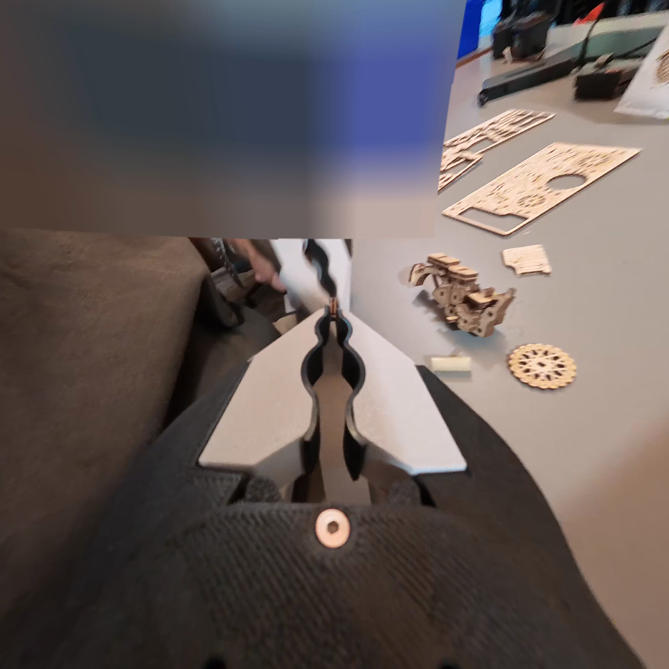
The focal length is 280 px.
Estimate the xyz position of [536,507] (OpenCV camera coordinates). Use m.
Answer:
(0.041, 0.035, 0.057)

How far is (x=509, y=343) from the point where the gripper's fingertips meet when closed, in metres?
0.13

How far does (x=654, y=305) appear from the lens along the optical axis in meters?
0.18

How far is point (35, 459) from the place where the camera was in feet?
0.38

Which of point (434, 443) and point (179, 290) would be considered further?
point (179, 290)

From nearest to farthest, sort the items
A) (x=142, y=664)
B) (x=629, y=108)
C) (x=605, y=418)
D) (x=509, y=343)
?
(x=142, y=664) → (x=605, y=418) → (x=509, y=343) → (x=629, y=108)

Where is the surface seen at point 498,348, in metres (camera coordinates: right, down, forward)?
(0.115, 0.010, 0.198)

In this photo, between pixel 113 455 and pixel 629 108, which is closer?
pixel 113 455

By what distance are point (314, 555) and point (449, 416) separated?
4.8 centimetres

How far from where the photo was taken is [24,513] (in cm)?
10.9

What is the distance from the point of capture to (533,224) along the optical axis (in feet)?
0.87

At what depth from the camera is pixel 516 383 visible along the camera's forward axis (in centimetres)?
17.8

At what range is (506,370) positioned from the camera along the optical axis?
185 millimetres

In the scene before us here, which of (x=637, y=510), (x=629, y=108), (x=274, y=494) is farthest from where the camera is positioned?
(x=629, y=108)

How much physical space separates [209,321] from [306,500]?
17.4 cm

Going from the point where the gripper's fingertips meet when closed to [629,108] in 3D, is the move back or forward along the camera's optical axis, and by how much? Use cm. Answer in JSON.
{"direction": "forward", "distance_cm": 15.7}

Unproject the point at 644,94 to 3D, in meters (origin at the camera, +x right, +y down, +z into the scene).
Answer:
(0.328, -0.253, 0.297)

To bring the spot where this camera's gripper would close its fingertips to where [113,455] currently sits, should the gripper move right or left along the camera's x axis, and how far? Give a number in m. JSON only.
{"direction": "left", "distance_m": 0.107}

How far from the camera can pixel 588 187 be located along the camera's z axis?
271 millimetres

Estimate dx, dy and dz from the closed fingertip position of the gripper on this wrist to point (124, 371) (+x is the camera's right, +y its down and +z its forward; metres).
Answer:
(-0.117, 0.035, 0.003)

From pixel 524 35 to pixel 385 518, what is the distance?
3.044 ft

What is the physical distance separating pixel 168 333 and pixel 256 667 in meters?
0.18

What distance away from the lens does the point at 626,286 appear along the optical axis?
194 mm

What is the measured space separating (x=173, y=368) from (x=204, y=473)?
139mm

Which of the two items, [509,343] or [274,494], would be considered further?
[509,343]

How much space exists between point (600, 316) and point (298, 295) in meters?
0.21

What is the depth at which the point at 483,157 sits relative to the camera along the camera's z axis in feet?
1.26
